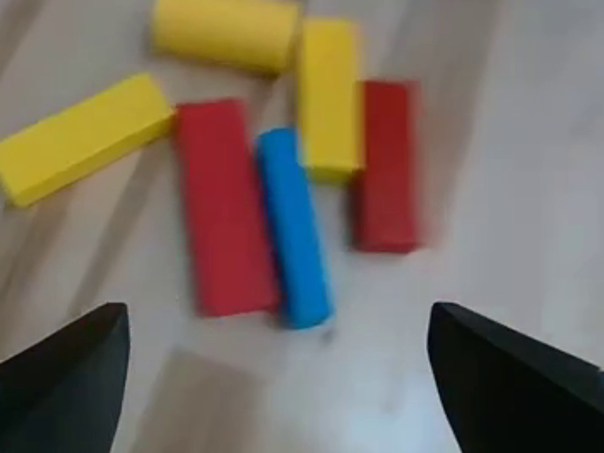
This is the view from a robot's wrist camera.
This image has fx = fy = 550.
> What does the small blue rectangular block at (308,306) measure across in mm?
17 mm
> I'd like the distance from the camera to the small blue rectangular block at (308,306). Report lengths in mm.
197 mm
> what length is the small blue rectangular block at (308,306)
Report lengths in mm.
77 mm
